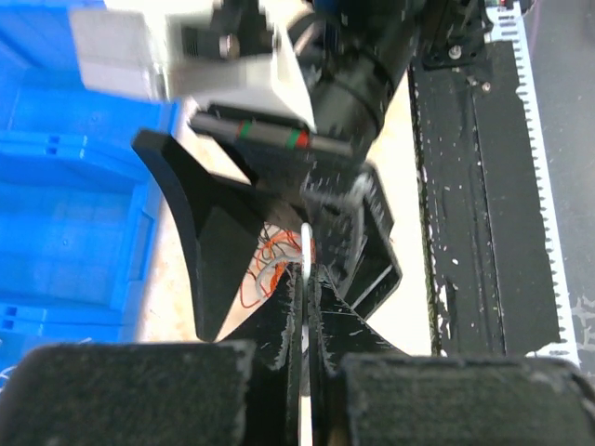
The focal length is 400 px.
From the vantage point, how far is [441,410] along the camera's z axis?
0.031 m

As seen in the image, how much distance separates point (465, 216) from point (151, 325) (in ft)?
1.156

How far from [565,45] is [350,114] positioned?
0.404m

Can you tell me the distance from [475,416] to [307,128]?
0.140 m

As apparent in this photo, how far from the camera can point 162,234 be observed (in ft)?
1.481

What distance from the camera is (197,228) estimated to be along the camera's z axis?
0.202 metres

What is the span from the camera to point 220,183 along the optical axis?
0.695 ft

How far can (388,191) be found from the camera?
433mm

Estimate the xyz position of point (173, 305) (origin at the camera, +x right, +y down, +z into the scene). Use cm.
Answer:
(-13.3, 8.8, 43.4)

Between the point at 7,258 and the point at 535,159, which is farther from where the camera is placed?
the point at 7,258

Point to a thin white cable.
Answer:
(306, 243)

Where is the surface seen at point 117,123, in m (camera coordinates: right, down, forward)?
(-0.216, -0.120, 0.486)

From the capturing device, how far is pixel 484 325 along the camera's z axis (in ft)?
1.286

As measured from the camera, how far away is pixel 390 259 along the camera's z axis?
19.4 centimetres

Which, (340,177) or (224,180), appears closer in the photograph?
(340,177)

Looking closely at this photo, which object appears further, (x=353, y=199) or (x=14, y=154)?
(x=14, y=154)

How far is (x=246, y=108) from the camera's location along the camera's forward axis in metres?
0.159

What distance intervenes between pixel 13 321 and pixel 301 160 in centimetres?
31.5
